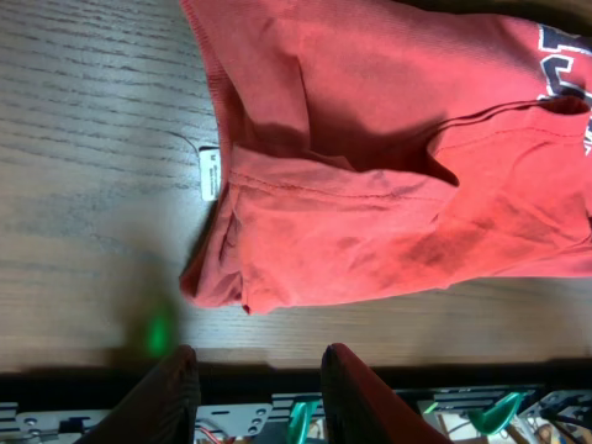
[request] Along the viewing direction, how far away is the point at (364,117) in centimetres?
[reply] 18.9 cm
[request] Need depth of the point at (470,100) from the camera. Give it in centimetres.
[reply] 18.8 cm
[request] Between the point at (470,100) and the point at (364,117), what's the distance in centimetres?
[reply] 4.8 cm
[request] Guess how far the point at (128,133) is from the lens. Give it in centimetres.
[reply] 18.0 cm
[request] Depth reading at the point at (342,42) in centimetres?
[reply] 16.6 cm
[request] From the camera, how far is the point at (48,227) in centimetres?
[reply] 20.6 cm
